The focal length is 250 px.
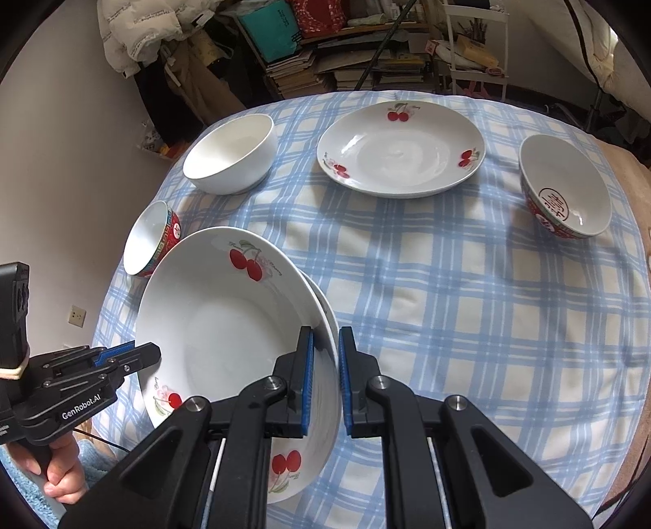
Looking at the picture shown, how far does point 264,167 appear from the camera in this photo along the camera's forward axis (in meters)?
0.28

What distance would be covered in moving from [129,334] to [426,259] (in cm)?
40.2

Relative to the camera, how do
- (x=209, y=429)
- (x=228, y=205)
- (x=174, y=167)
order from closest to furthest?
(x=209, y=429) → (x=228, y=205) → (x=174, y=167)

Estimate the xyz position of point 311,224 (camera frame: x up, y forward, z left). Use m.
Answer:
(0.044, 0.244, 0.012)

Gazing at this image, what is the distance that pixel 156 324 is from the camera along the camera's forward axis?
0.573 ft

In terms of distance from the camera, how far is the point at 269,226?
0.27m

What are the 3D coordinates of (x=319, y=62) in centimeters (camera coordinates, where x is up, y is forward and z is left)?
(84.6, 76.4, 2.2)

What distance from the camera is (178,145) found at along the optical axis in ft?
2.97

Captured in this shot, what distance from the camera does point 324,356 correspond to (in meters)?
0.11

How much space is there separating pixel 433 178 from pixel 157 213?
362 mm

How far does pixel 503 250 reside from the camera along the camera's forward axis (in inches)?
7.02

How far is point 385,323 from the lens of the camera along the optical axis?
0.635ft

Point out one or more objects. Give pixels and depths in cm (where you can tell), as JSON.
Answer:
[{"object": "bare wall", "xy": [61, 162]}, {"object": "pale padded jacket", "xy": [134, 32]}, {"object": "plain white bowl", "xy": [229, 156], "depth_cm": 33.1}, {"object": "red-patterned bowl", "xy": [149, 240], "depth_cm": 31.3}, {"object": "cherry plate", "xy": [401, 148], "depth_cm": 26.3}]

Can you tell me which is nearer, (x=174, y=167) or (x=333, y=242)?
(x=333, y=242)

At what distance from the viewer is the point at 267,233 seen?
0.866 feet

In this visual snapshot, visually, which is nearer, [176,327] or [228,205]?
[176,327]

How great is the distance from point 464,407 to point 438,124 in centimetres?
31.3

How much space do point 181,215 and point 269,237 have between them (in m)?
0.19
